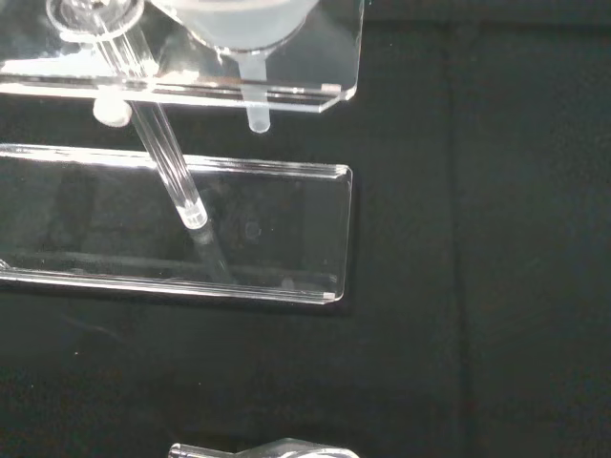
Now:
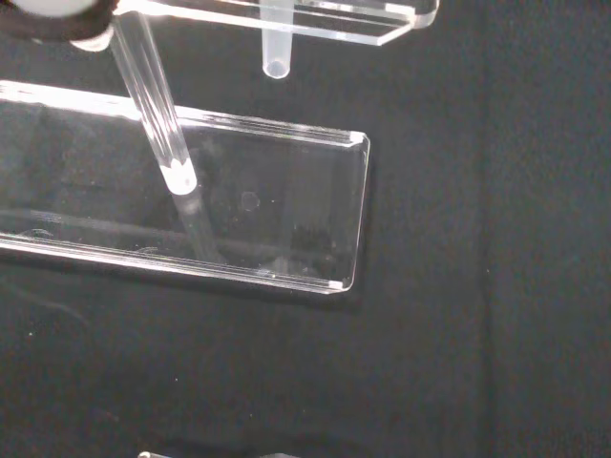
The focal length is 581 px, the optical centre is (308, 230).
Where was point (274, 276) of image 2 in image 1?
[277, 291]
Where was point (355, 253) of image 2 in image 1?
[345, 268]
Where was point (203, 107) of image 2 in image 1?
[209, 154]
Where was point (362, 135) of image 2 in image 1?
[345, 168]
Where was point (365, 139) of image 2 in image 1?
[348, 171]
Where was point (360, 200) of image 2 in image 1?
[347, 223]
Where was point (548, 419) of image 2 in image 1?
[518, 399]
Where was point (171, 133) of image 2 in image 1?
[183, 178]
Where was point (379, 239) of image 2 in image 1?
[365, 254]
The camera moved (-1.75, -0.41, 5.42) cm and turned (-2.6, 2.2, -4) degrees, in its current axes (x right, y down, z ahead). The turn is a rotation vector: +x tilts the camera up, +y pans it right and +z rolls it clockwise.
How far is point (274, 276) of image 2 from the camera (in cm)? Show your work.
In image 1: (277, 291)
Lens distortion: small
Without the rotation = (277, 291) rotated by (2.6, -2.2, 4) degrees = (251, 262)
Shift in x = 251 − 274 = -23 px
Pixels from centre = 251 − 308 = -57 px
Depth = (focal length × move right − pixels from centre × move ahead) / shift = (581 × (-1.75) − (-57) × 5.42) / (-23) = (-1016.75 − (-308.94)) / (-23) = -707.81 / (-23) = 30.8 cm
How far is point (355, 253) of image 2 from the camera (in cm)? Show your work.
In image 1: (345, 268)
Lens distortion: small
Without the rotation = (345, 268) rotated by (2.6, -2.2, 4) degrees = (321, 243)
Shift in x = 321 − 355 = -34 px
Pixels from centre = 321 − 308 = 13 px
Depth = (focal length × move right − pixels from centre × move ahead) / shift = (581 × (-1.75) − 13 × 5.42) / (-34) = (-1016.75 − 70.46) / (-34) = -1087.21 / (-34) = 32.0 cm
